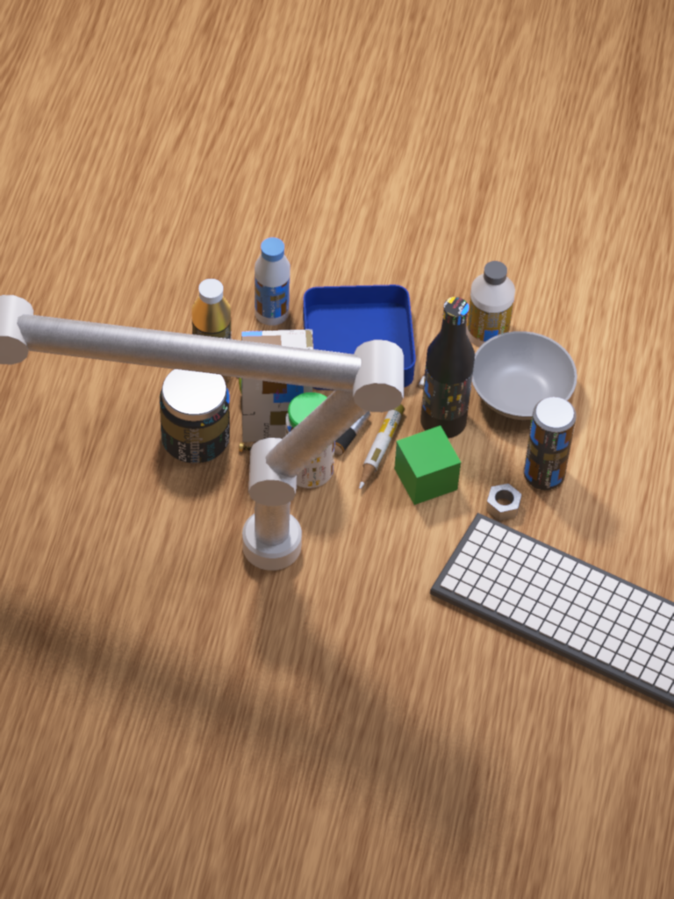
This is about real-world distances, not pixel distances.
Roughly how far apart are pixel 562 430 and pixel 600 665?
0.948 feet

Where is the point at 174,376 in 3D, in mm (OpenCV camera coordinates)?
(-202, -91, 3047)

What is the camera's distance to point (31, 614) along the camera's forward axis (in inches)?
116.62

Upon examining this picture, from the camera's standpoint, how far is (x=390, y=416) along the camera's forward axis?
3.13m

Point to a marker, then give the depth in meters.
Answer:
(381, 442), 3.104 meters

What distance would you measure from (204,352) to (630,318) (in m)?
0.73

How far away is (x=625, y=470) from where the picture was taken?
311.4 centimetres

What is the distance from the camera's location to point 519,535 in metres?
3.03

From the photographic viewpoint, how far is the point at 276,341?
298.9 centimetres

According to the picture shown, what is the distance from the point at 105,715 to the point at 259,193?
0.83 meters

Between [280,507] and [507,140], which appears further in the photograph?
[507,140]

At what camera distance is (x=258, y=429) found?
3.10m

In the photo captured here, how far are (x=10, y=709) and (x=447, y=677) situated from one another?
51.8cm

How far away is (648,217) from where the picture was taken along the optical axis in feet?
11.03

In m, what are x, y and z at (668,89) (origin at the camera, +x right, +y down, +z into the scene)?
(0.472, -0.512, 3.503)

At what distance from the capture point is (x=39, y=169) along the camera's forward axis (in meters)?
3.38

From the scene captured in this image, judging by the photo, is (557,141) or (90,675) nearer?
(90,675)
